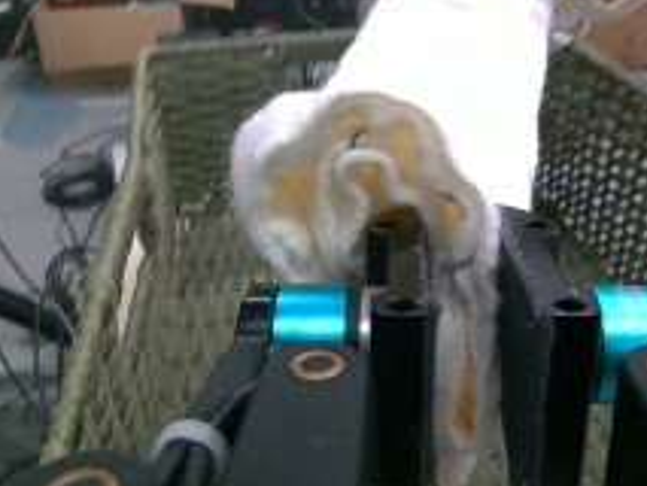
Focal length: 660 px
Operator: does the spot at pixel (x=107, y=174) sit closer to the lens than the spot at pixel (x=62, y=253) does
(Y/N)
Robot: N
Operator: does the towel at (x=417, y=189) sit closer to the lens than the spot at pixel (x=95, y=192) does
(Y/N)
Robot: Y
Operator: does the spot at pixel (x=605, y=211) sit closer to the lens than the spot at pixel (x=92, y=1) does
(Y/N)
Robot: Y
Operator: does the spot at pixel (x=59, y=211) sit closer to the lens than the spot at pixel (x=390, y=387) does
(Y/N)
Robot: N
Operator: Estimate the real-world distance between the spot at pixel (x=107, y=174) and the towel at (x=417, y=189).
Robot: The real-world distance between the spot at pixel (x=107, y=174) and the towel at (x=417, y=189) is approximately 1.94 m.
